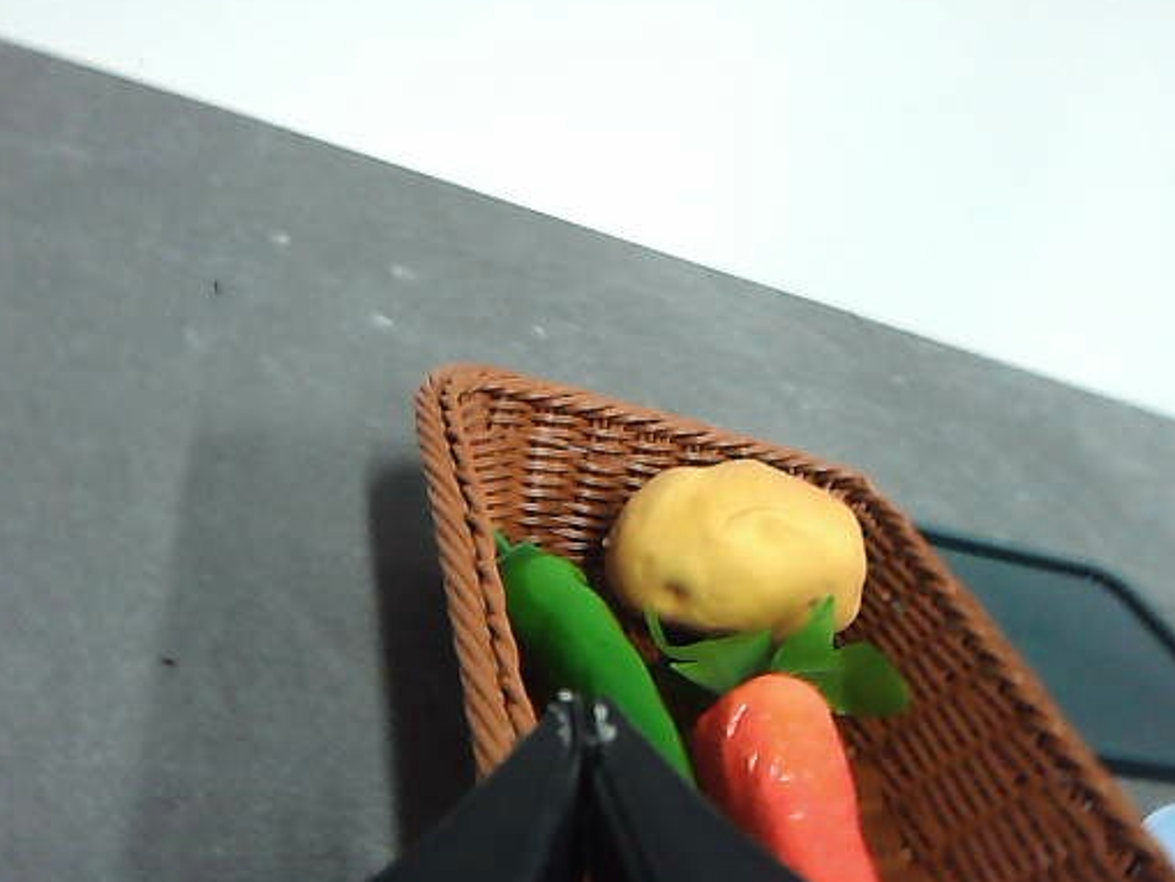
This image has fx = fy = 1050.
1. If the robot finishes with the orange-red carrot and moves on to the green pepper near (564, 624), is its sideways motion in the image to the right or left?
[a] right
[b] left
[b] left
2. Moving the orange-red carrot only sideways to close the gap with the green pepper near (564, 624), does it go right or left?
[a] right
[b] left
[b] left
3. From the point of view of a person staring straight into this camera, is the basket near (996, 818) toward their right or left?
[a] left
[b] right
[a] left
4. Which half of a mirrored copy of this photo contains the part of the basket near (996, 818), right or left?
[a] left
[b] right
[a] left
